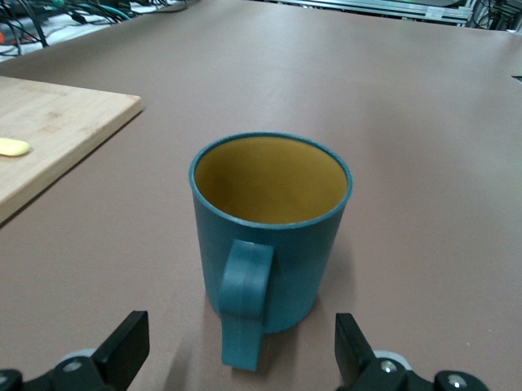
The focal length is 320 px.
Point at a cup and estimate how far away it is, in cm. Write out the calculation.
Position in the image: (271, 191)
Opposite edges: (263, 133), (292, 326)
Size in pixels = sqrt((292 - 263)^2 + (326 - 133)^2) = 195 px
Physical size: about 11.4 cm
Depth = focal length * physical size / size in pixels = 320 * 11.4 / 195 = 18.7 cm
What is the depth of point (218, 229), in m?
0.134
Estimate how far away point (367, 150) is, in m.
0.365
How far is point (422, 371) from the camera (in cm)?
17.5
